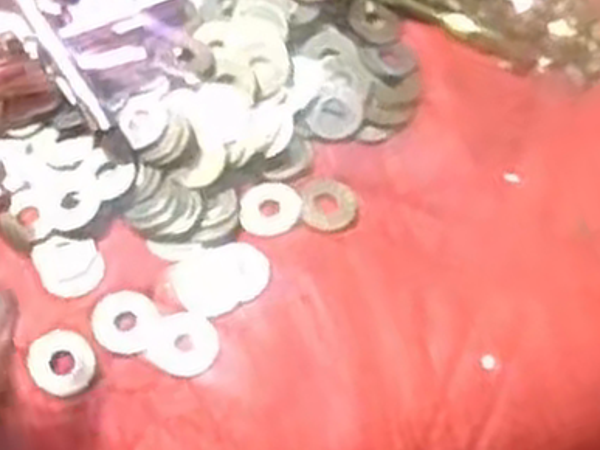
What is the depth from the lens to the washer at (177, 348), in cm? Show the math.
Opposite edges: (146, 348), (220, 348)
True span across the line of sight ≈ 2.5 cm
Span in pixels = 220 − 146 = 74 px
Focal length ≈ 1200 px
Depth = focal length × true span / span in pixels = 1200 × 2.5 / 74 = 40.5 cm
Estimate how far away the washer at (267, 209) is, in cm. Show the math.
Opposite edges: (239, 209), (302, 209)
True span across the line of sight ≈ 2.2 cm
Span in pixels = 302 − 239 = 63 px
Depth = focal length × true span / span in pixels = 1200 × 2.2 / 63 = 41.9 cm
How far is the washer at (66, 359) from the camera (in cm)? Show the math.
Opposite edges: (25, 362), (98, 363)
True span across the line of sight ≈ 2.4 cm
Span in pixels = √((98 − 25)² + (363 − 362)²) = 73 px
Depth = focal length × true span / span in pixels = 1200 × 2.4 / 73 = 39.5 cm
